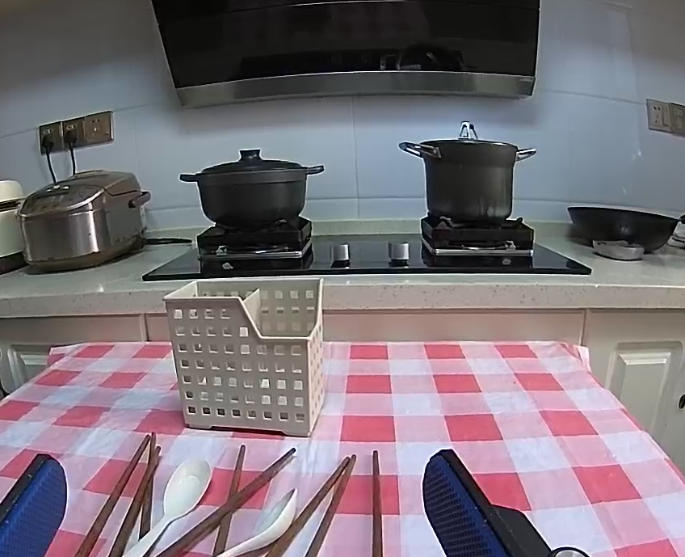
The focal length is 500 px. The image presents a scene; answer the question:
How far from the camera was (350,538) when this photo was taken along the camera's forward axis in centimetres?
33.8

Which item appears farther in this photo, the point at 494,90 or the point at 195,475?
the point at 494,90

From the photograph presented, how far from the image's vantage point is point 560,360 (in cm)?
67.8

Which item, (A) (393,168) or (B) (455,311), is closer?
(B) (455,311)

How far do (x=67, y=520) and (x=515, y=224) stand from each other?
907 mm

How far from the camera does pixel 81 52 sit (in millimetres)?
1238

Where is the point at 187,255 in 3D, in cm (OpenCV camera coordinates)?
(-32.7, -5.1, 102.3)

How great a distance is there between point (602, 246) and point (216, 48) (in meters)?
0.99

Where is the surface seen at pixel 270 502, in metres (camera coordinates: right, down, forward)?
(-0.055, 0.184, 0.380)

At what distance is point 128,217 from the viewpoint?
111.8cm

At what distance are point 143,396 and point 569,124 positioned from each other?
126.6 centimetres

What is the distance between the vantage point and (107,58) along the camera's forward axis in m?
1.24

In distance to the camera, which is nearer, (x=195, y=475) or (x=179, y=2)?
(x=195, y=475)

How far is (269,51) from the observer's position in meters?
1.10

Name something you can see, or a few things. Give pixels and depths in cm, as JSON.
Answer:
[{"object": "cream perforated utensil basket", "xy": [247, 360], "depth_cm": 47.7}, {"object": "red-and-white checked tablecloth", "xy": [502, 466], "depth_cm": 42.7}]

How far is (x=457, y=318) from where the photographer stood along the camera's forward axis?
760mm

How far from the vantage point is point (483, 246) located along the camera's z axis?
962 millimetres

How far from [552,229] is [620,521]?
1.07 meters
